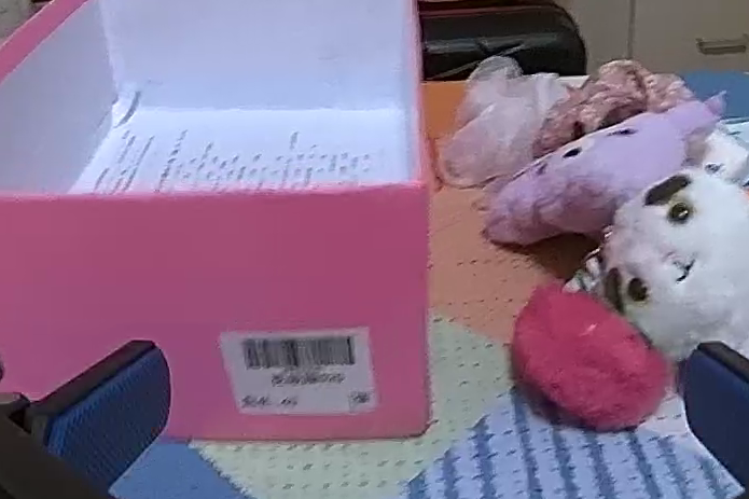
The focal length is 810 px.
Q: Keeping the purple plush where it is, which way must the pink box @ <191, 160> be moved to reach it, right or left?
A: right
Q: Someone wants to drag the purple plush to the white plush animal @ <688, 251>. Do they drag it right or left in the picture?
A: right
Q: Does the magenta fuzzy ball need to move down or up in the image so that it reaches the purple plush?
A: up
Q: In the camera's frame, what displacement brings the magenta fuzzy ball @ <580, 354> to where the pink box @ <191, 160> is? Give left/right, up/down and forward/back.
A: left: 191 mm, up: 67 mm, forward: 199 mm
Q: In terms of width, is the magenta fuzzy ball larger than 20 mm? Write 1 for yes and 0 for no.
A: 1
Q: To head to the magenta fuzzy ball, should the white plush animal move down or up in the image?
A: down
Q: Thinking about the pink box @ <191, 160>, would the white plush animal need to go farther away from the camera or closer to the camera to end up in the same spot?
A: farther
